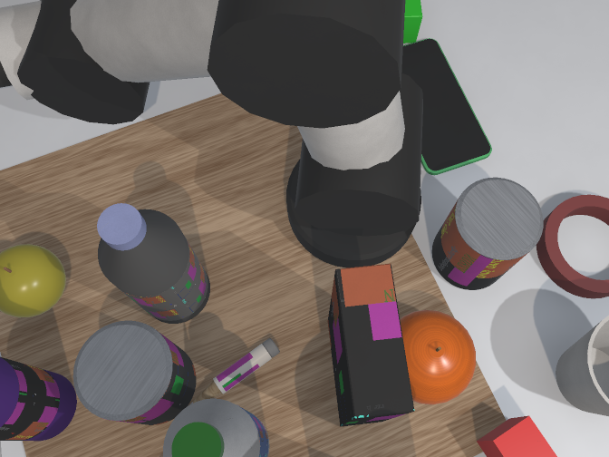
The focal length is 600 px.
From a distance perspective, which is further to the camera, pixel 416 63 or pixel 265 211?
pixel 416 63

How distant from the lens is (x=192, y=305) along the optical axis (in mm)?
543

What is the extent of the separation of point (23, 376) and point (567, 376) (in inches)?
17.57

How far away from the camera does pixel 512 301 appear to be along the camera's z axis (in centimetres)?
58.1

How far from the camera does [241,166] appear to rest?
0.630m

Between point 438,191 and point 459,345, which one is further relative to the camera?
point 438,191

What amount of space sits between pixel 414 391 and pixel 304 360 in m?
0.113

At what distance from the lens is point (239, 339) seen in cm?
56.8

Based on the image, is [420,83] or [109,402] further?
[420,83]

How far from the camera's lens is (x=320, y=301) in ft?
1.903

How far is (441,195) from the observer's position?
620 mm

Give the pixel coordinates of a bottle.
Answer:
[151,263]

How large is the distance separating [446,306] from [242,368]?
0.203 m

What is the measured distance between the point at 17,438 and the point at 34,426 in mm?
16

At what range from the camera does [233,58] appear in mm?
301

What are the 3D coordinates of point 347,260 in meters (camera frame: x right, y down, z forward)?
(0.041, 0.030, 0.564)

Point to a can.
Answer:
[487, 233]

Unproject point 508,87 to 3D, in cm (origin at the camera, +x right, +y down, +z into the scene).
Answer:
(22.8, -15.7, 66.3)

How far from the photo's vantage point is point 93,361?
0.454 metres
